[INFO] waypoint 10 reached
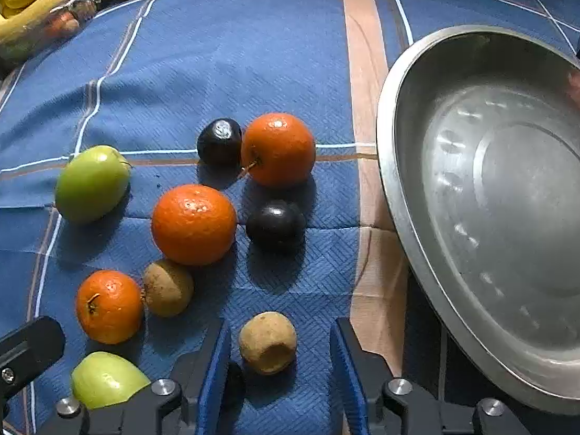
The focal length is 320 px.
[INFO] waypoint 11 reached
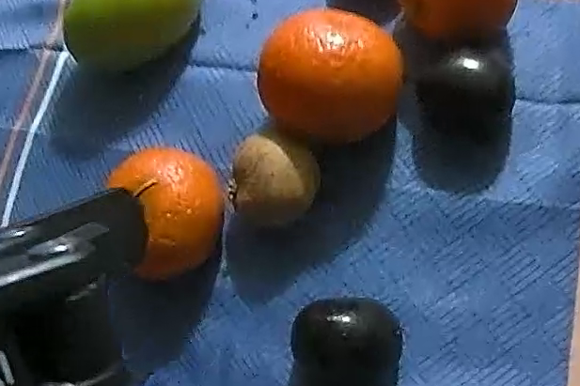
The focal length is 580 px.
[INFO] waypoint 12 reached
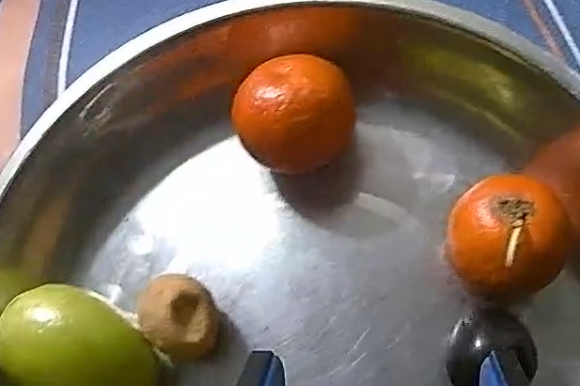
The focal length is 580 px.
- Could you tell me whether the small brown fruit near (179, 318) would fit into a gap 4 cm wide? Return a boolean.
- true
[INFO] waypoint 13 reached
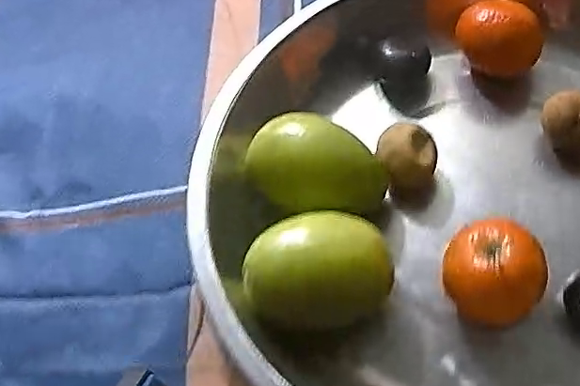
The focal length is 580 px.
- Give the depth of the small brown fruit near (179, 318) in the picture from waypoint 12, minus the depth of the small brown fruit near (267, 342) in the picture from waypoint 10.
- 3.7 cm
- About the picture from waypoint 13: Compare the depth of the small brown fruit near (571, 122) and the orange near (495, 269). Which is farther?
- the small brown fruit
